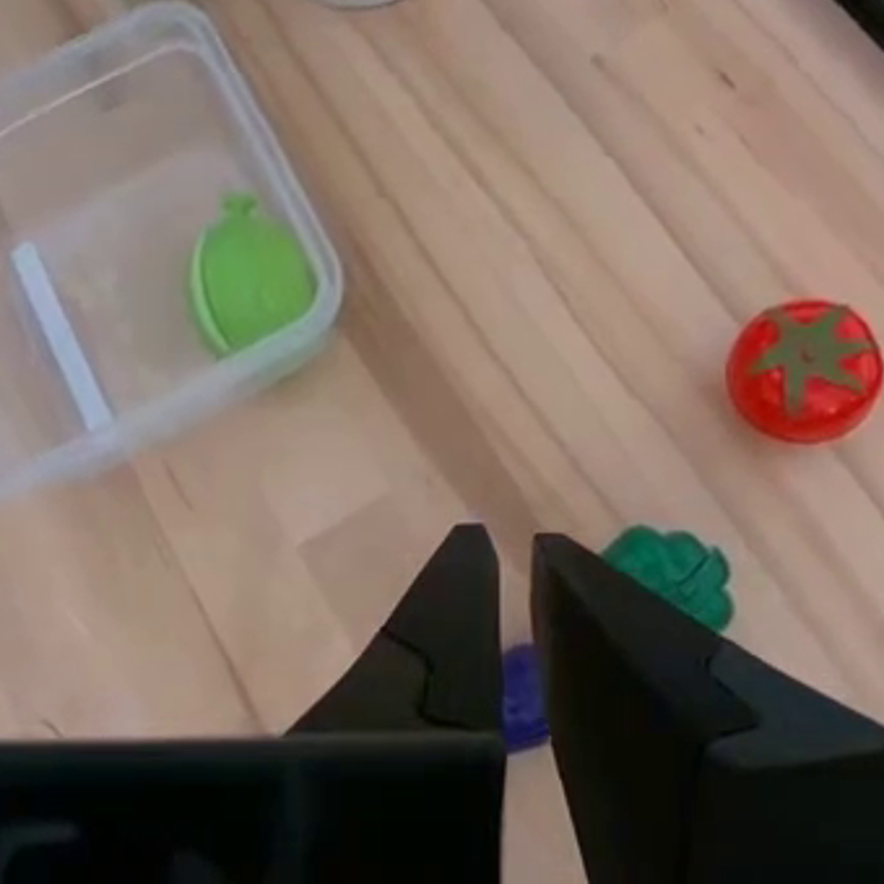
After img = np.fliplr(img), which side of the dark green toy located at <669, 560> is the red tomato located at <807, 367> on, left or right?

left

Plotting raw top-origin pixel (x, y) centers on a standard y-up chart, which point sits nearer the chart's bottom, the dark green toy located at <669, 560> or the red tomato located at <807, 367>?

the red tomato

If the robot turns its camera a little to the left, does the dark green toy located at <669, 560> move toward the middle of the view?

no

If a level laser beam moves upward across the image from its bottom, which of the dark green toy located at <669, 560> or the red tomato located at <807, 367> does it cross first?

the dark green toy

